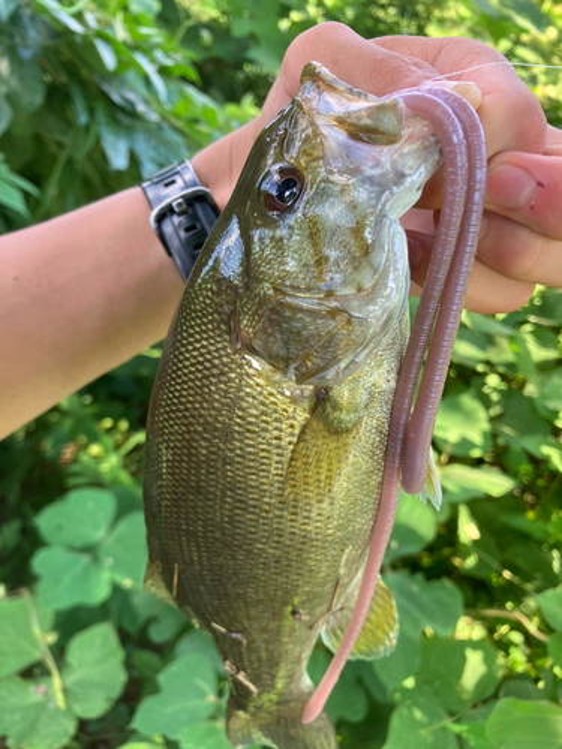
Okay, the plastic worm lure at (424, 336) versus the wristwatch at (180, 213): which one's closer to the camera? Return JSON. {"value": "plastic worm lure"}
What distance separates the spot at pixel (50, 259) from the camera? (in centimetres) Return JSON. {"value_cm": 29.3}
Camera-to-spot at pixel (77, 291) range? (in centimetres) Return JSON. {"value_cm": 29.0}
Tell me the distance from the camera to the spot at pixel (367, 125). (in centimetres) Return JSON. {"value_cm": 15.4}
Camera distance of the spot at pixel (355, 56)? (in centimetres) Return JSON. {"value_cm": 18.9}
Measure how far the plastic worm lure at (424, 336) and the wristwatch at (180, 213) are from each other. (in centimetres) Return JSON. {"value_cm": 14.2}
